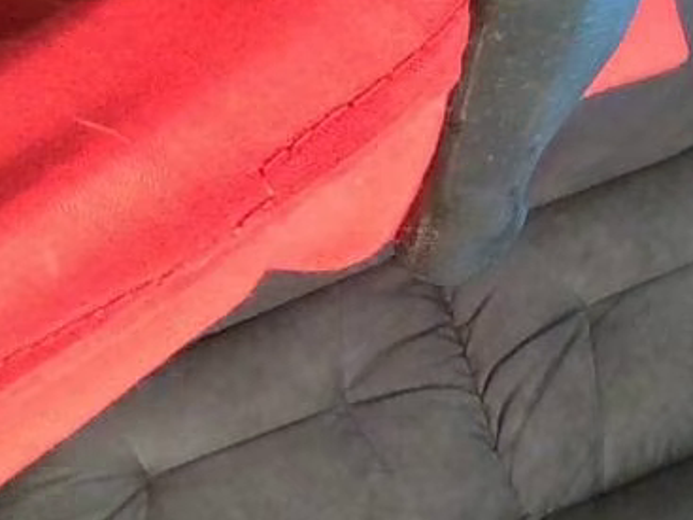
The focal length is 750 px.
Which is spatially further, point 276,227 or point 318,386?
point 318,386

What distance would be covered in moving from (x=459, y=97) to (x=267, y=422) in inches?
31.67

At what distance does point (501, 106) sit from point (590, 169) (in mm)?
820

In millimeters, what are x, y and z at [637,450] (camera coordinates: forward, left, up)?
(835, -325, -214)

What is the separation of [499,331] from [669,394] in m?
0.197

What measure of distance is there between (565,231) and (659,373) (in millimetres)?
189

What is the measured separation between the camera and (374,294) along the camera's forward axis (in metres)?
0.875

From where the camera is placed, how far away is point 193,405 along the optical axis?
83.0 cm

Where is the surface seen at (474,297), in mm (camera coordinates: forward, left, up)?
(882, -151, -45)

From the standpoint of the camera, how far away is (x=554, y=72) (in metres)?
0.061

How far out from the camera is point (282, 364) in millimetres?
842

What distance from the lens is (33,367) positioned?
0.197 feet

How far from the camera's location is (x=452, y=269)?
8.8cm

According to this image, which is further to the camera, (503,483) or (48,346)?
(503,483)

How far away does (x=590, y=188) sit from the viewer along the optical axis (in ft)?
2.884

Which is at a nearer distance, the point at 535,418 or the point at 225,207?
the point at 225,207

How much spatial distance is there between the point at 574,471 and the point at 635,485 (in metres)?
0.066

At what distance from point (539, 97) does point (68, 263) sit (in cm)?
4.0

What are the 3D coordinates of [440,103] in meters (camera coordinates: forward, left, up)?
(0.062, -0.008, 0.013)

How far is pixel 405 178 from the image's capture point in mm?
70

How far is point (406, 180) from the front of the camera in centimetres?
7.0
